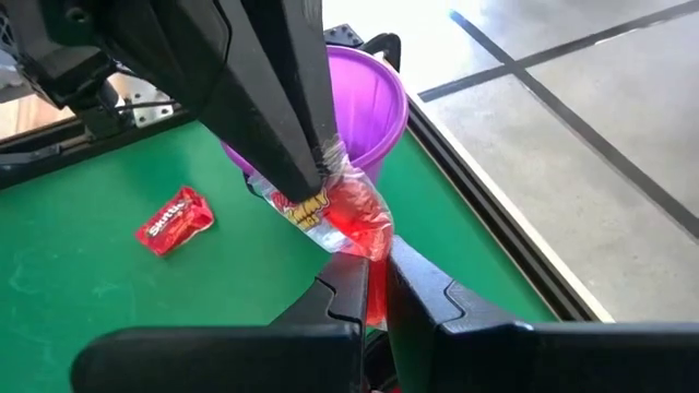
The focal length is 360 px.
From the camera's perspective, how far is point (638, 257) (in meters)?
1.210

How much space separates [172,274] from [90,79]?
0.810ft

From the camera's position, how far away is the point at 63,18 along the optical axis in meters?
0.084

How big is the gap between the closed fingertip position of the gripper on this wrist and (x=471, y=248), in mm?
293

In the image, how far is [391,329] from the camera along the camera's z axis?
0.089 meters

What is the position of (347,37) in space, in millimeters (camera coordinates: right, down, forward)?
(0, -246, 558)

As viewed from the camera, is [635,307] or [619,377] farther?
[635,307]

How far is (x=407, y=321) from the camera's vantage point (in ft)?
0.245

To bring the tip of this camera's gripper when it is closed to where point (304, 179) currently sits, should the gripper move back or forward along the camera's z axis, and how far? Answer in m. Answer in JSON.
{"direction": "back", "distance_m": 0.022}

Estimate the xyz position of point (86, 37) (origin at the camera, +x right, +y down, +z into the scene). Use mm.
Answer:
(-69, -41, 93)

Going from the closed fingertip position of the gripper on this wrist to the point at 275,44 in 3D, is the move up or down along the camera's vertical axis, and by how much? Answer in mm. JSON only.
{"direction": "up", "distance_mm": 56}

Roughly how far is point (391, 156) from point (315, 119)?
36.7cm

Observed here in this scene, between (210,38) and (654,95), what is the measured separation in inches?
86.04

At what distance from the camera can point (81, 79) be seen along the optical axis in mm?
395

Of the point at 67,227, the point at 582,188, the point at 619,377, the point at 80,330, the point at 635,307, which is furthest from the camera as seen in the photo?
the point at 582,188

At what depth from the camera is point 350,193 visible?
0.091 meters

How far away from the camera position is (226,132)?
0.093 meters

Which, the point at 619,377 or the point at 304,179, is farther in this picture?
the point at 304,179

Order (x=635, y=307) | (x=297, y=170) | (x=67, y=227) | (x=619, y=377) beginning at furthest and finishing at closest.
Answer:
(x=635, y=307), (x=67, y=227), (x=297, y=170), (x=619, y=377)

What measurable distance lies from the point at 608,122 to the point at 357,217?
1898mm

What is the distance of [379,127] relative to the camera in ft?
1.218

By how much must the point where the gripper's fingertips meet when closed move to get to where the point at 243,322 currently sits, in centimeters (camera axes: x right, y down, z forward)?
(-11.2, 10.6, 23.5)

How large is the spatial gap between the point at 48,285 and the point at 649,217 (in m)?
1.696

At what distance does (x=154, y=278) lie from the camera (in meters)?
0.374

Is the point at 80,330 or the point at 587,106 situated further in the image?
the point at 587,106

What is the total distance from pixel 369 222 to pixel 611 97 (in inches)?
80.07

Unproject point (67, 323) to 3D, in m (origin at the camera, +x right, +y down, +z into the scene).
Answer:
(-0.281, 0.130, 0.352)
